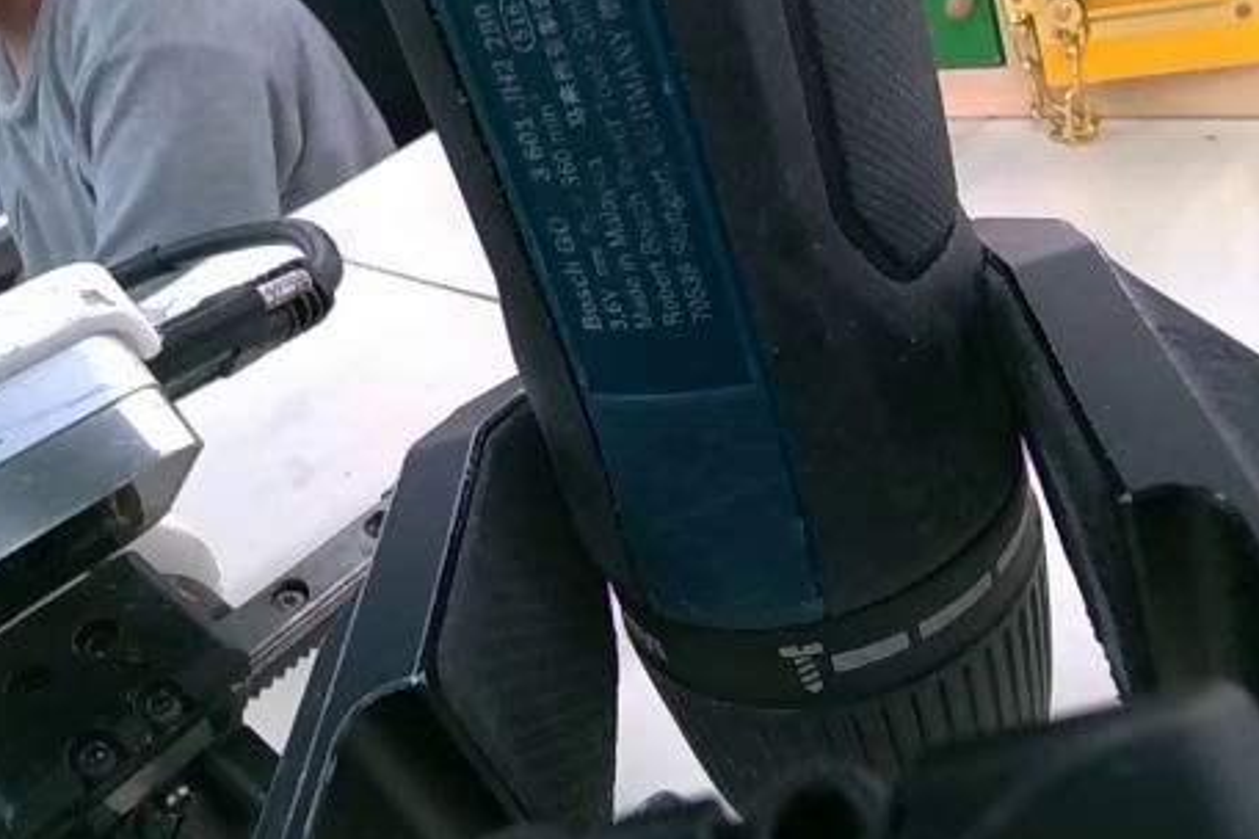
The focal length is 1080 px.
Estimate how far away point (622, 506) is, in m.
0.075
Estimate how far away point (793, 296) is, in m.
0.066
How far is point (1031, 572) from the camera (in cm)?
8.4
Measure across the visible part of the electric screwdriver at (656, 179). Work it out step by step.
Actual size ≈ 3.1 cm
Edges: (484, 243), (935, 78)
Size in the image = √((935 − 484)² + (243 − 78)²) = 480 px
